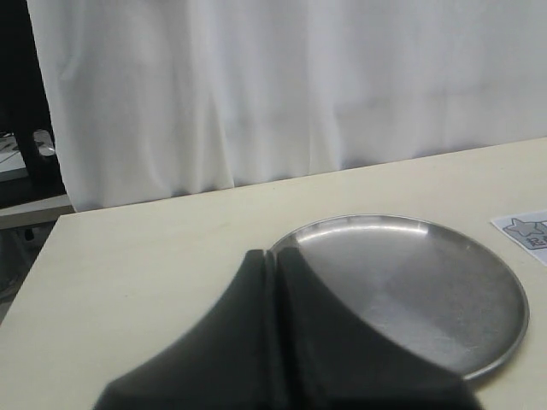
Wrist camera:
Input: Which is the more faraway one, the metal plate at (409, 283) or the spot at (331, 196)?
Output: The spot at (331, 196)
Input: Find the depth of the spot at (256, 326). No need to be exact.
Output: 0.08 m
Input: Please report the distance between the lens and the spot at (72, 179). No need to be exact.
Output: 0.65 m
Input: what is distance between the spot at (331, 196) and the metal plate at (409, 283)
No need to be exact.
Output: 0.24 m
Input: Depth estimate for the spot at (267, 284), please. No need to be exact.
Output: 0.10 m
